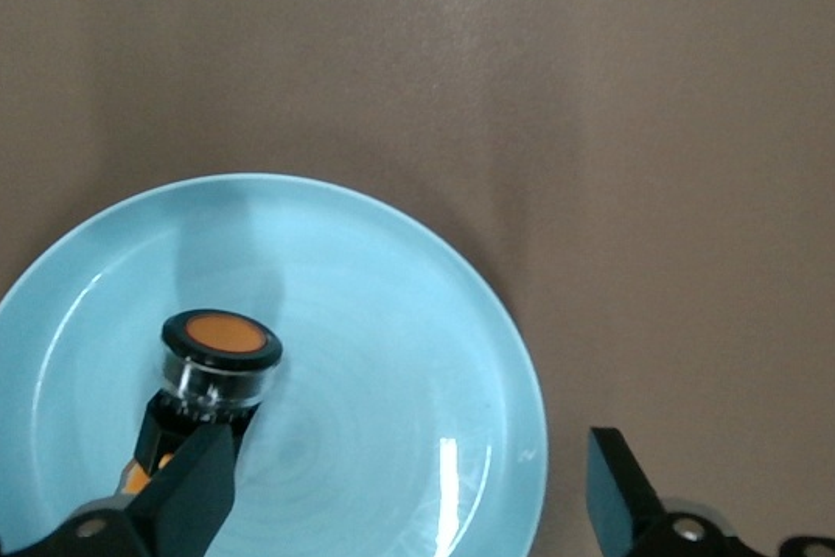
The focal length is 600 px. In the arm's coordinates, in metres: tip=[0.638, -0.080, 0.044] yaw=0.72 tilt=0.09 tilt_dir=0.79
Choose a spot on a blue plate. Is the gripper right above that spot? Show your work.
Blue plate: at (392, 467)
Spot straight below the gripper: (407, 401)
Error right in the picture ≈ -0.006 m
Error up in the picture ≈ -0.024 m
Picture right, in the arm's axes = (cos(yaw), sin(yaw)) = (cos(0.72), sin(0.72)) = (0.752, 0.659)
Picture up, in the arm's axes = (-sin(yaw), cos(yaw)) = (-0.659, 0.752)
Move = error right * picture right + error up * picture up = -0.006 * (0.752, 0.659) + (-0.024) * (-0.659, 0.752) = (0.011, -0.022) m
New position = tip + move = (0.638, -0.080) + (0.011, -0.022) = (0.649, -0.102) m
Distance to move = sqrt(0.011^2 + (-0.022)^2) = 0.025 m
Lined up (within 0.02 m)? 0.025 >= 0.02, so no
